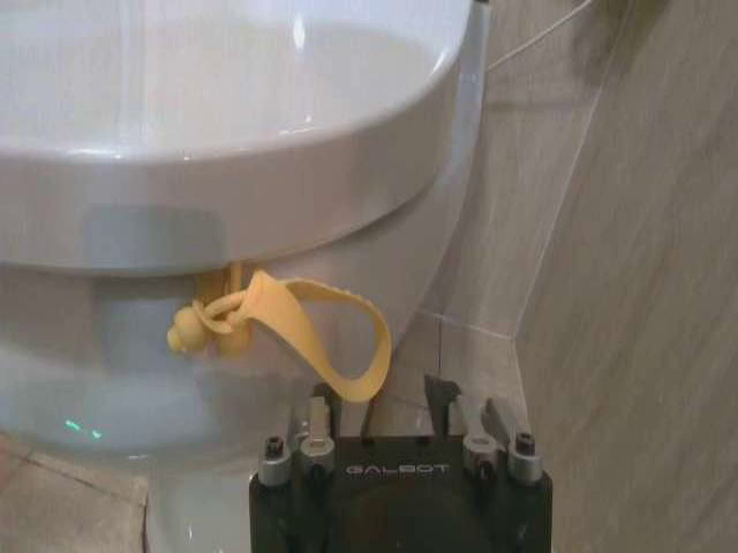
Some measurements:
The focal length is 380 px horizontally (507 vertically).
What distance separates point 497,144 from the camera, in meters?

0.772 meters

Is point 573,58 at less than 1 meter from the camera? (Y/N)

Y

